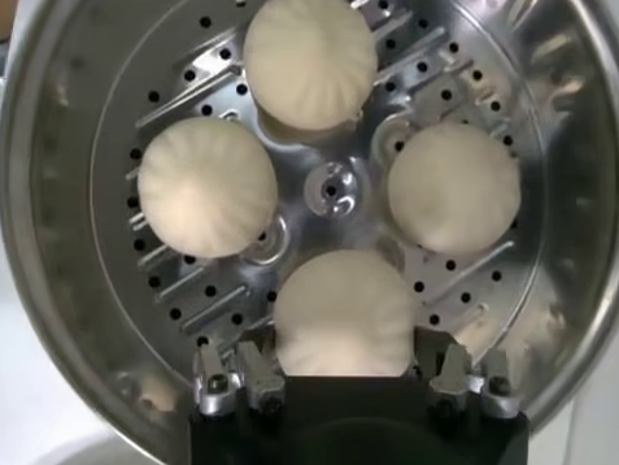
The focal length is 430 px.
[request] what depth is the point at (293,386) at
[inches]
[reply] 6.3
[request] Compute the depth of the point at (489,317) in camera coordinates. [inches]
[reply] 10.7
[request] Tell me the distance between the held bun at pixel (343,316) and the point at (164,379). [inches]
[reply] 4.4
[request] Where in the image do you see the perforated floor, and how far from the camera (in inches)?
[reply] (332,190), 10.6 inches
